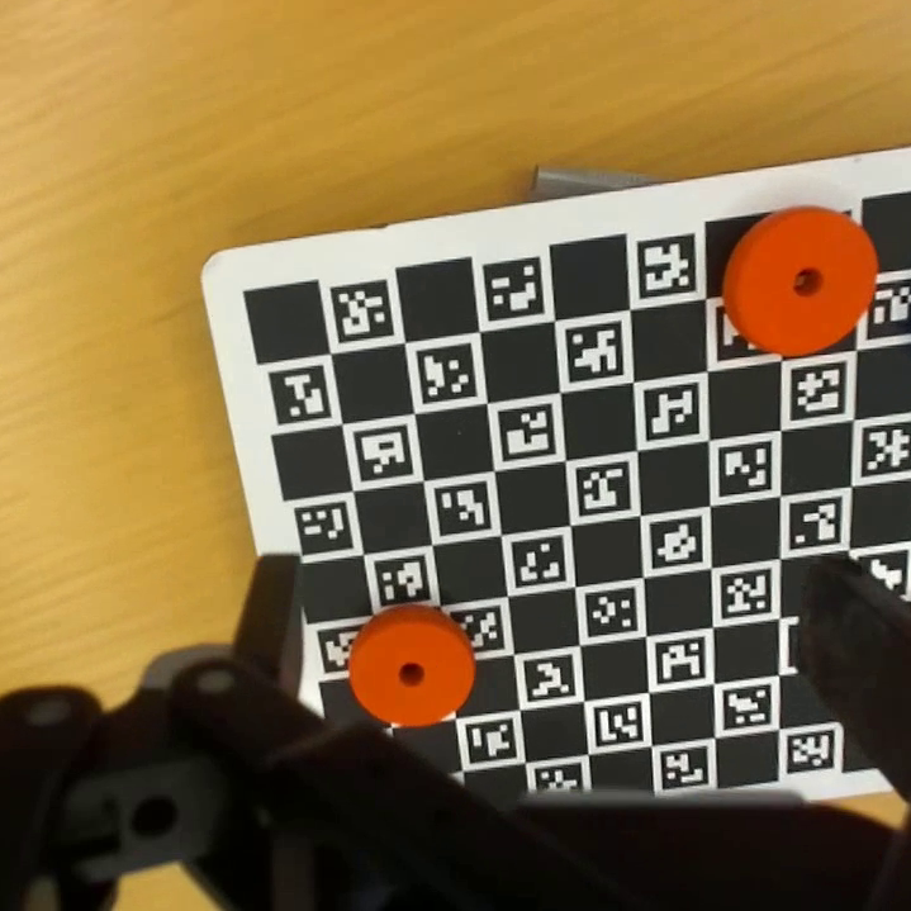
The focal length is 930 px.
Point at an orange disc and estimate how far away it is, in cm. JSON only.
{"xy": [800, 273], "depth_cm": 23.9}
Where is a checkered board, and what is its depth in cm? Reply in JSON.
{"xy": [535, 456], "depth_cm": 25.9}
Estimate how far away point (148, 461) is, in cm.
27.6
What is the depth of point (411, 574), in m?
0.271
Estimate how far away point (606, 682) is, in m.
0.285
